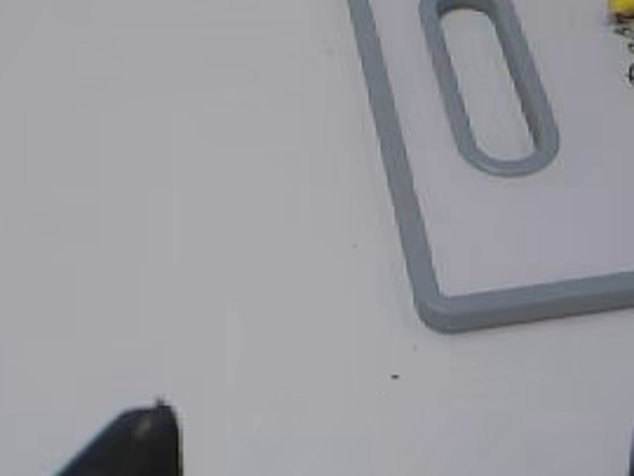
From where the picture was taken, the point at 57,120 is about 46.1 cm away.
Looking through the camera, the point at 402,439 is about 37.1 cm away.
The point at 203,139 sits 45.2 cm from the camera.
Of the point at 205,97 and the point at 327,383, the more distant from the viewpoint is the point at 205,97.
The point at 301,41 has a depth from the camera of 48.2 cm.
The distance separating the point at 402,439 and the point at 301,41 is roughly 18.8 cm.
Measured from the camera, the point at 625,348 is 38.6 cm away.
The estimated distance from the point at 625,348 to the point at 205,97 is 19.3 cm.
